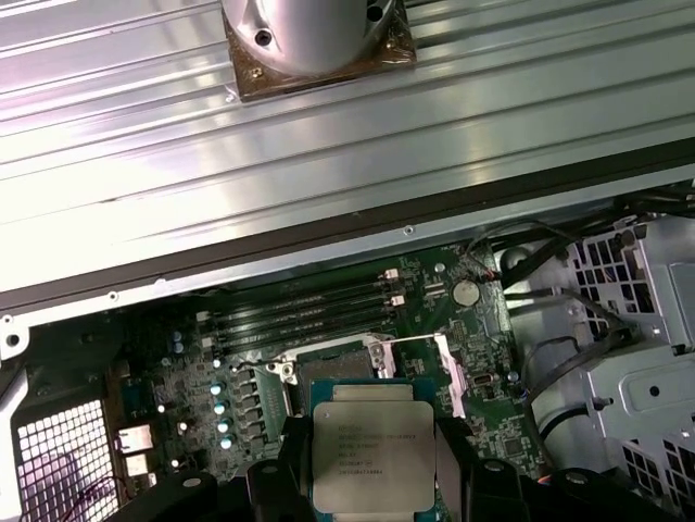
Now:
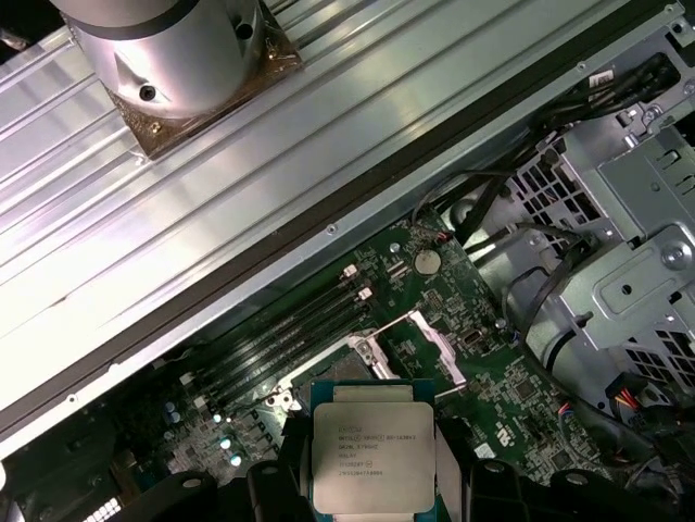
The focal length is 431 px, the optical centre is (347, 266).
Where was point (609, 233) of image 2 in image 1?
[657, 331]
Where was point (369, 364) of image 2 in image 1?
[375, 368]
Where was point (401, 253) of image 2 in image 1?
[443, 276]
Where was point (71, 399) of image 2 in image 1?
[111, 296]
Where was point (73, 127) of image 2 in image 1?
[180, 45]
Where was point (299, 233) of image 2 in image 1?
[377, 222]
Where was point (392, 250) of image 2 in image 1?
[436, 270]
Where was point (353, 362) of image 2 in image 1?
[361, 360]
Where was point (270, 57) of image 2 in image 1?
[388, 46]
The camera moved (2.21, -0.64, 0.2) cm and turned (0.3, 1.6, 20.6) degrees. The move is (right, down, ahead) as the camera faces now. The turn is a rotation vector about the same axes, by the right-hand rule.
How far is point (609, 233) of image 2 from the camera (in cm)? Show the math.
Same point in image 1: (657, 331)
Lens distortion: small
With the camera's turn undone = (657, 331) rotated by (-0.3, -1.6, -20.6) degrees = (643, 223)
Shift in x = 643 - 609 = 34 px
Pixels from centre = 643 - 347 = 296 px
Depth = (focal length * move right - pixels from centre * move ahead) / shift = (431 * 2.21 - 296 * 0.2) / 34 = (952.51 - 59.2) / 34 = 893.31 / 34 = 26.3 cm
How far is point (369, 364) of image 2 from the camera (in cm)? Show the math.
Same point in image 1: (375, 368)
Lens distortion: small
With the camera's turn undone = (375, 368) rotated by (-0.3, -1.6, -20.6) degrees = (398, 356)
Shift in x = 398 - 369 = 29 px
Pixels from centre = 398 - 347 = 51 px
Depth = (focal length * move right - pixels from centre * move ahead) / shift = (431 * 2.21 - 51 * 0.2) / 29 = (952.51 - 10.2) / 29 = 942.31 / 29 = 32.5 cm
